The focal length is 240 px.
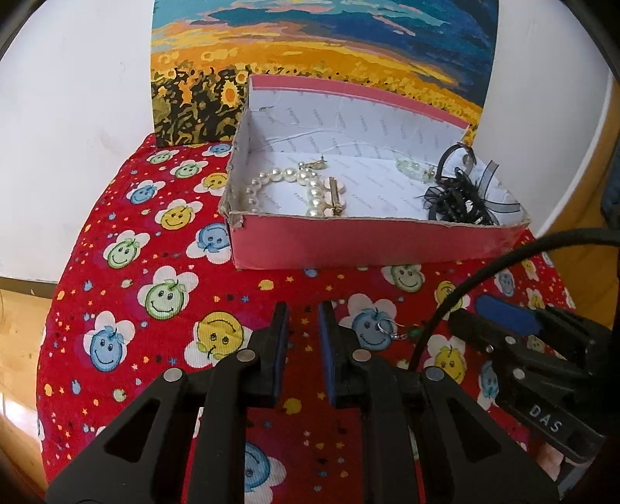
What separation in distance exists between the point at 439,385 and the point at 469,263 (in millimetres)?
164

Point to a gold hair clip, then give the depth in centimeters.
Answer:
(335,193), 19.5 centimeters

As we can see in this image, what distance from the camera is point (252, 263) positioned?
14.4cm

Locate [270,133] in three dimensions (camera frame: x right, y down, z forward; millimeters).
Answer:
(-35, -125, 240)

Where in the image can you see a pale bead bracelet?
[413,169]

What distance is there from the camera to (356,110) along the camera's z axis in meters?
0.226

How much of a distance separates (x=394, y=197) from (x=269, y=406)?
0.212 metres

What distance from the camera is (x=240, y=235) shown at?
124mm

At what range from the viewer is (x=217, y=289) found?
0.137m

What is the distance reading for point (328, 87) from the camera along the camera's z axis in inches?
7.95

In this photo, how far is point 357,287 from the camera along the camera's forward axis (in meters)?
0.151

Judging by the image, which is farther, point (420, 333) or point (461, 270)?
point (461, 270)

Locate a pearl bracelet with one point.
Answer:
(282, 178)

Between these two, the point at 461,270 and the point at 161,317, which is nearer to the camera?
the point at 161,317

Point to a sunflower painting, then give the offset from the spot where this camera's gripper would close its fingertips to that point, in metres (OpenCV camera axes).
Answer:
(310, 58), offset (0.009, -0.256, 0.085)

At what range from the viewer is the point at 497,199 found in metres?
0.212

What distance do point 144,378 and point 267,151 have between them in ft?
0.805

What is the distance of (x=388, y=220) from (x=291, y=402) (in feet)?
0.353

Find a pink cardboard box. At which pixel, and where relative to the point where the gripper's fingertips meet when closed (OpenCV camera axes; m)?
(348, 241), offset (0.027, -0.038, 0.005)

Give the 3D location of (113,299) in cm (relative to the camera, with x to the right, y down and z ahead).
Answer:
(-12.4, 3.4, 11.8)

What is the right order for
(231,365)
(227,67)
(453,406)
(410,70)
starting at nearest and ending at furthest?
1. (453,406)
2. (231,365)
3. (227,67)
4. (410,70)

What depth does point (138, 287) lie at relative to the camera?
0.420 ft
